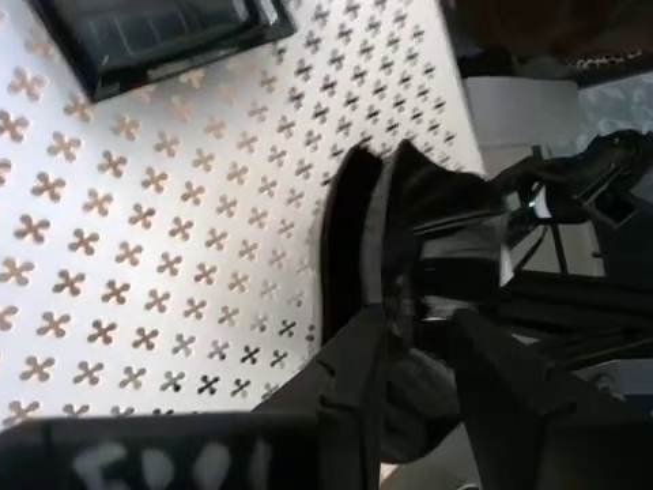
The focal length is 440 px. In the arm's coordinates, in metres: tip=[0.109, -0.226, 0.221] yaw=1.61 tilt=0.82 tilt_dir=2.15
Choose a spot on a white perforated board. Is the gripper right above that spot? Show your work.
White perforated board: at (109, 245)
Where the gripper would land: (290, 308)
Gap right in the picture ≈ -0.056 m
Gap up in the picture ≈ 0.021 m
Picture right, in the arm's axes = (cos(yaw), sin(yaw)) = (cos(1.61), sin(1.61)) = (-0.039, 0.999)
Picture up, in the arm's axes = (-sin(yaw), cos(yaw)) = (-0.999, -0.039)
Move = gap right × picture right + gap up × picture up = -0.056 × (-0.039, 0.999) + 0.021 × (-0.999, -0.039) = (-0.019, -0.057) m
New position = tip + move = (0.109, -0.226) + (-0.019, -0.057) = (0.090, -0.283) m
Distance to move = √((-0.019)² + (-0.057)²) = 0.060 m
Lined up (within 0.02 m)? 0.060 ≥ 0.02, so no
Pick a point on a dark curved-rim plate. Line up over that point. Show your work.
Dark curved-rim plate: at (370, 232)
Where the gripper would land: (290, 308)
Gap right in the picture ≈ 0.005 m
Gap up in the picture ≈ 0.025 m
Picture right, in the arm's axes = (cos(yaw), sin(yaw)) = (cos(1.61), sin(1.61)) = (-0.039, 0.999)
Picture up, in the arm's axes = (-sin(yaw), cos(yaw)) = (-0.999, -0.039)
Move = gap right × picture right + gap up × picture up = 0.005 × (-0.039, 0.999) + 0.025 × (-0.999, -0.039) = (-0.025, 0.004) m
New position = tip + move = (0.109, -0.226) + (-0.025, 0.004) = (0.084, -0.222) m
Distance to move = √((-0.025)² + 0.004²) = 0.025 m
Lined up to begin with (within 0.02 m)? 0.025 ≥ 0.02, so no
